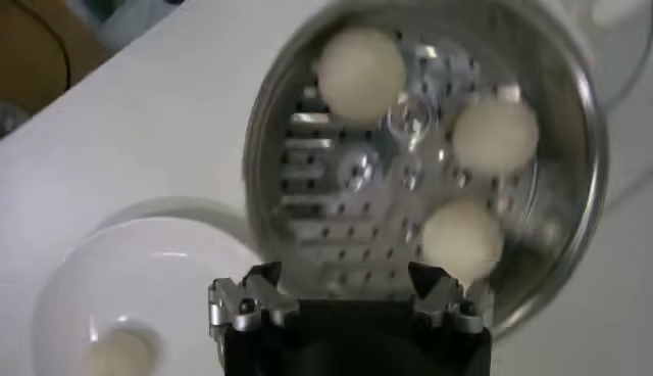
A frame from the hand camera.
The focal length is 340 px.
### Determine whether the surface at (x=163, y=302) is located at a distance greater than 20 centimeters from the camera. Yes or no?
yes

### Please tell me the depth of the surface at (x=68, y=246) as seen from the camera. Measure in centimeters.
Its depth is about 42.2 centimeters.

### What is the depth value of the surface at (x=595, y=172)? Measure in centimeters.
Roughly 27.5 centimeters from the viewpoint.

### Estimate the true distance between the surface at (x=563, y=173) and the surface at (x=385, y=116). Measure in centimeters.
roughly 17.3 centimeters

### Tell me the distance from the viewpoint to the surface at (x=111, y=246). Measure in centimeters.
Close to 41.9 centimeters.

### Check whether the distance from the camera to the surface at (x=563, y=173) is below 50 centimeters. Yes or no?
yes

